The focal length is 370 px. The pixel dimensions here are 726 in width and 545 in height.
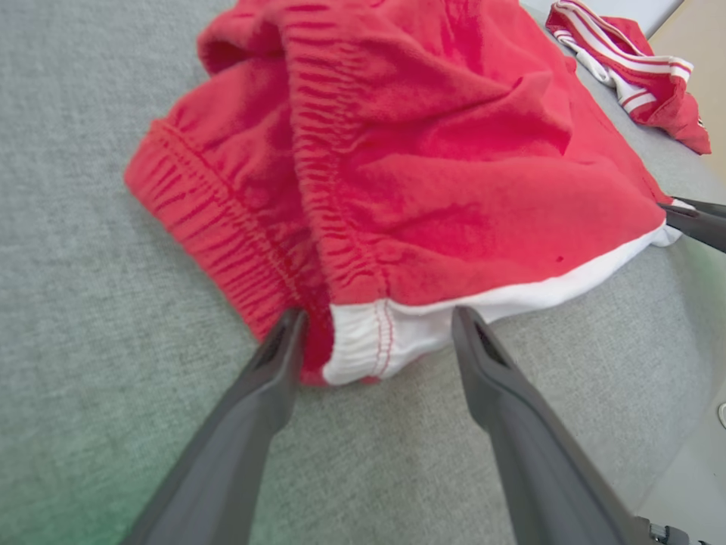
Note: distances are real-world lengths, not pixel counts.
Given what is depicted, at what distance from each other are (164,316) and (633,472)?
0.550 feet

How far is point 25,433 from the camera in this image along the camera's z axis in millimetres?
64

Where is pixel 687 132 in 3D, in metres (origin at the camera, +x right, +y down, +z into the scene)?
(0.317, -0.137, 0.337)

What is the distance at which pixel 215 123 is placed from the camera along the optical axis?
92mm

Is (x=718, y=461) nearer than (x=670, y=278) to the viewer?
No

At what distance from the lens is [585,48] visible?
0.326 metres

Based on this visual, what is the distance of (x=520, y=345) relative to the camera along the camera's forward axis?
0.439ft

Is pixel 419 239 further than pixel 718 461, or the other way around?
pixel 718 461

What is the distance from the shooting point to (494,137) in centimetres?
13.2

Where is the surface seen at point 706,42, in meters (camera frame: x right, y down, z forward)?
(0.827, -0.551, 0.802)

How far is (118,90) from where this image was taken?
3.98 inches

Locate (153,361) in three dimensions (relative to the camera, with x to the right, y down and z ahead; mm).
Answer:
(-43, 18, 77)

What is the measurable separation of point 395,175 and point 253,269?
0.046 m

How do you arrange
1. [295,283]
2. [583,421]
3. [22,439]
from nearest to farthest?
[22,439]
[295,283]
[583,421]

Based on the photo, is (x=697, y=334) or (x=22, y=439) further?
(x=697, y=334)

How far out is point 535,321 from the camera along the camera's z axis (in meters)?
0.141

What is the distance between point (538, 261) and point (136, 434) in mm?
122

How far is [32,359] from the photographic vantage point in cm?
6.8

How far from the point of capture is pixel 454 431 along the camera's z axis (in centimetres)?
10.7

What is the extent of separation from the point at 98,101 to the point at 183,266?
0.054 metres

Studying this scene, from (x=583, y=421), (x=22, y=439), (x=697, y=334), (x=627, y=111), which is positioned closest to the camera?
(x=22, y=439)

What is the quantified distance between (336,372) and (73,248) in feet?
0.211

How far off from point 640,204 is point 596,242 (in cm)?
4.0
